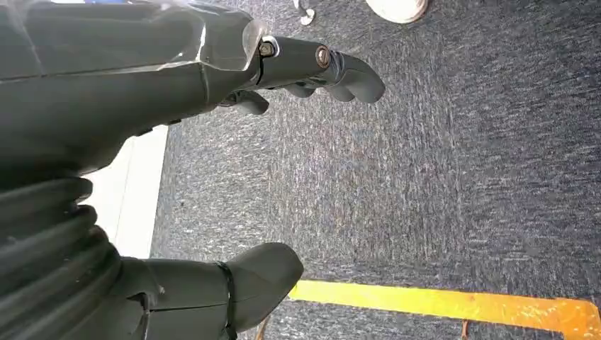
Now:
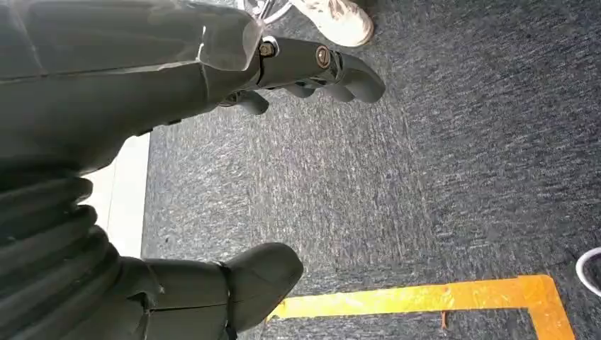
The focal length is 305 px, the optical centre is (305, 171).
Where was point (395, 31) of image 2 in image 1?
[452, 10]
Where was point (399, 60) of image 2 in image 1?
[452, 44]
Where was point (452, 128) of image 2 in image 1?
[504, 127]
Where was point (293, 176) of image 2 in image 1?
[319, 156]
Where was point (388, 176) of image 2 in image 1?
[422, 170]
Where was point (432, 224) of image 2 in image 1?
[466, 229]
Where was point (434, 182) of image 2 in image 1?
[474, 184]
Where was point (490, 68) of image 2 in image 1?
[561, 64]
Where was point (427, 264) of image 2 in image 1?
[453, 269]
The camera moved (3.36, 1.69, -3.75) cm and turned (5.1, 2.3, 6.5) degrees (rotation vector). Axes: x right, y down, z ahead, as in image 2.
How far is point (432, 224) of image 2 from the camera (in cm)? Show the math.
Match in image 1: (466, 229)
Lens distortion: small
Without the rotation = (466, 229) rotated by (-5.1, -2.3, -6.5) degrees = (460, 238)
Parallax in x = 460 − 432 = 28 px
Pixels from centre = 460 − 305 = 155 px
Depth = (focal length × move right − pixels from centre × move ahead) / parallax = (305 × 3.36 − 155 × (-3.75)) / 28 = (1024.8 − (-581.25)) / 28 = 1606.05 / 28 = 57.4 cm
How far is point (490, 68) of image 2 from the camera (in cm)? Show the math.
Match in image 1: (561, 64)
Lens distortion: small
Without the rotation = (561, 64) rotated by (-5.1, -2.3, -6.5) degrees = (522, 71)
Parallax in x = 522 − 490 = 32 px
Pixels from centre = 522 − 305 = 217 px
Depth = (focal length × move right − pixels from centre × move ahead) / parallax = (305 × 3.36 − 217 × (-3.75)) / 32 = (1024.8 − (-813.75)) / 32 = 1838.55 / 32 = 57.5 cm
